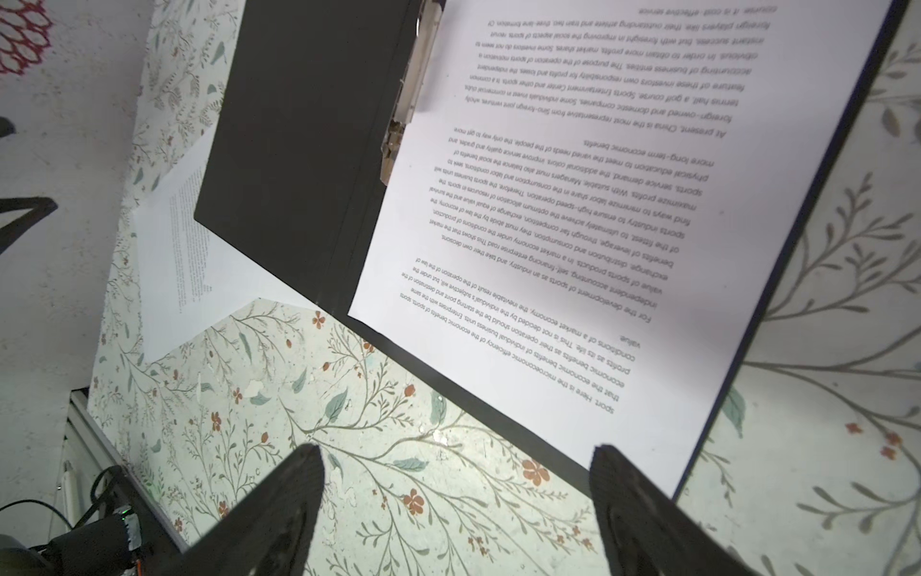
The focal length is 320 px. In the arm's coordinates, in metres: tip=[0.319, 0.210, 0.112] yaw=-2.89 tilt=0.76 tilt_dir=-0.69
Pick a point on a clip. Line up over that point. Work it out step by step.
Clip: pixel (408, 90)
Where the gripper would land: (538, 399)
Gap right in the image ≈ -0.071 m
Gap up in the image ≈ 0.178 m
Image right, in the arm's axes = (cos(yaw), sin(yaw)) = (cos(-2.89), sin(-2.89)) = (-0.969, -0.249)
Image up, in the arm's axes = (-sin(yaw), cos(yaw)) = (0.249, -0.969)
Move = gap right * image right + gap up * image up = -0.071 * (-0.969, -0.249) + 0.178 * (0.249, -0.969) = (0.113, -0.155) m
Goal = tip + move = (0.319, 0.210) + (0.113, -0.155) = (0.432, 0.055) m
Length of the move = sqrt(0.113^2 + (-0.155)^2) = 0.192 m
Lined up before the move (within 0.02 m)? 0.192 >= 0.02, so no
